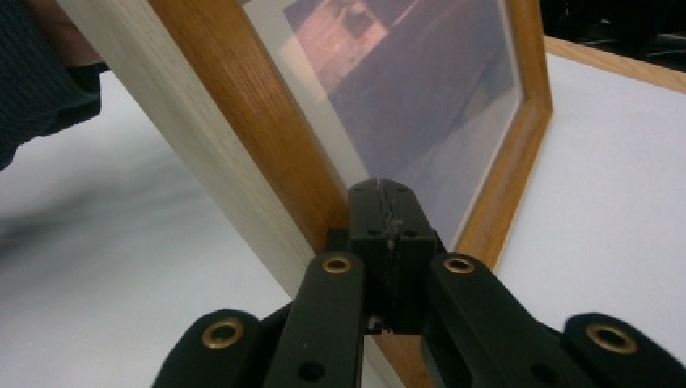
Prompt: What's the depth to the spot at <633, 332>? Tell me briefly.
Response: I'd estimate 6 cm.

Prompt: Depth to the spot at <88, 296>, please. Tell me briefly.
Response: Maybe 20 cm.

Prompt: How far from the camera would you say the spot at <342, 185> is? Tell me briefly.
Response: 11 cm or so.

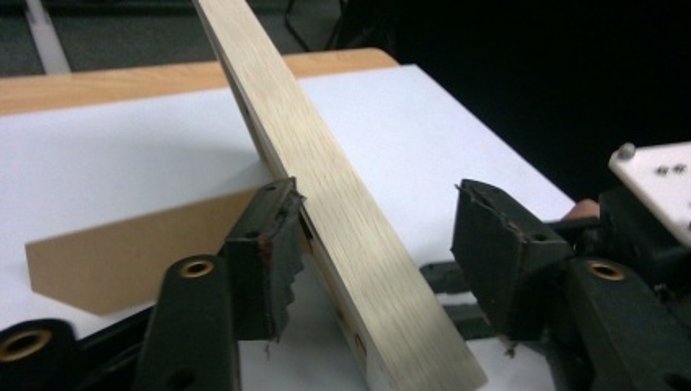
Prompt: What's the depth to the spot at <387, 158>? Tell me briefly.
Response: I'd estimate 42 cm.

Prompt: Depth to the spot at <20, 30>, please. Tell me briefly.
Response: Maybe 128 cm.

Prompt: How far from the camera would you say the spot at <633, 196> is? Tell me briefly.
Response: 16 cm or so.

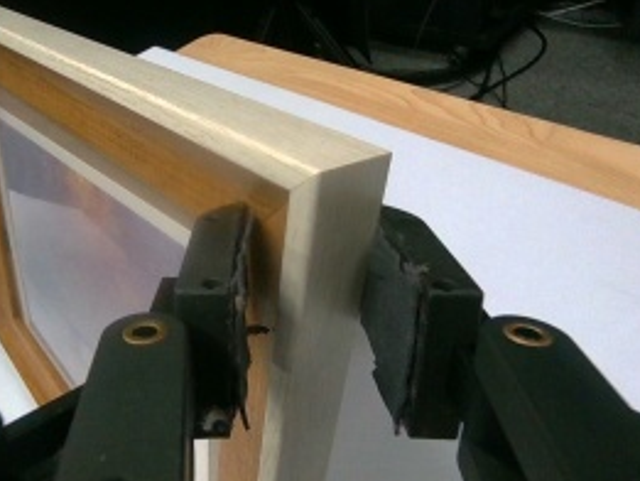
Prompt: What's the depth to the spot at <552, 96>? Tell me briefly.
Response: I'd estimate 149 cm.

Prompt: Depth to the spot at <408, 15>, please. Tell me briefly.
Response: Maybe 157 cm.

Prompt: How far from the camera would you say the spot at <251, 114> is? Tell me briefly.
Response: 10 cm or so.

